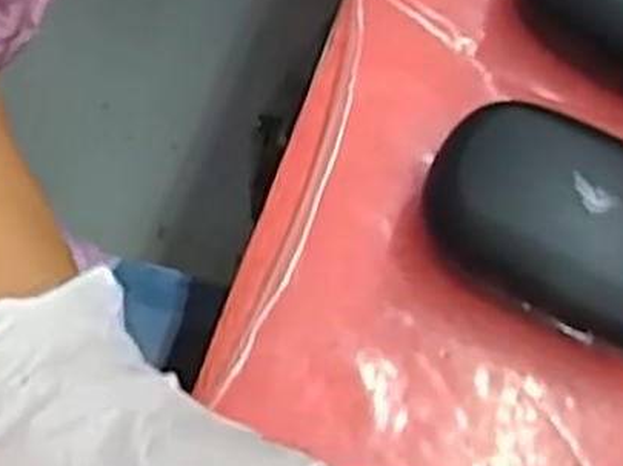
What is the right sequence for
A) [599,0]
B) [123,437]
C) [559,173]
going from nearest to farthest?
[123,437] < [559,173] < [599,0]

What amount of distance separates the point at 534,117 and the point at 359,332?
78 millimetres

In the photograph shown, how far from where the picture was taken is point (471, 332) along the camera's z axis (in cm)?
31.1

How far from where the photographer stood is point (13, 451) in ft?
0.672

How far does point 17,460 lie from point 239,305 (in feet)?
0.377

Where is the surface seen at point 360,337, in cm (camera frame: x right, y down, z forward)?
(1.4, 2.9, 30.7)

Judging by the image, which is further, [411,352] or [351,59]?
[351,59]

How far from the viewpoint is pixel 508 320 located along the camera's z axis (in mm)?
312

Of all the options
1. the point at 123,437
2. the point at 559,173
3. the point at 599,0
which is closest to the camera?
the point at 123,437

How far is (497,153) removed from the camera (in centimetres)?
29.8

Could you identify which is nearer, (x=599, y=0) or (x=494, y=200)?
(x=494, y=200)

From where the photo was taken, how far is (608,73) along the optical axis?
342 millimetres

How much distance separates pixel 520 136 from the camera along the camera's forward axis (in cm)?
30.0

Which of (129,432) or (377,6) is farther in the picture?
(377,6)

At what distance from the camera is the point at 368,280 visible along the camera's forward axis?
315 millimetres

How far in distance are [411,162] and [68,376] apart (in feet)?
0.487

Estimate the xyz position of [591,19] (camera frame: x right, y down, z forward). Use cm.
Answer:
(8.7, -6.7, 33.6)

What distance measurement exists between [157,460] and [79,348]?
3.4cm

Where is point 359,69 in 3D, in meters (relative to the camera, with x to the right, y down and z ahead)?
(0.015, -0.052, 0.347)

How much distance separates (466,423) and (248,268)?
0.075 m

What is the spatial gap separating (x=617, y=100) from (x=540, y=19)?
36 mm

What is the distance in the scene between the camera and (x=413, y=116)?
0.339 meters

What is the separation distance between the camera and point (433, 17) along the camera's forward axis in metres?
0.358
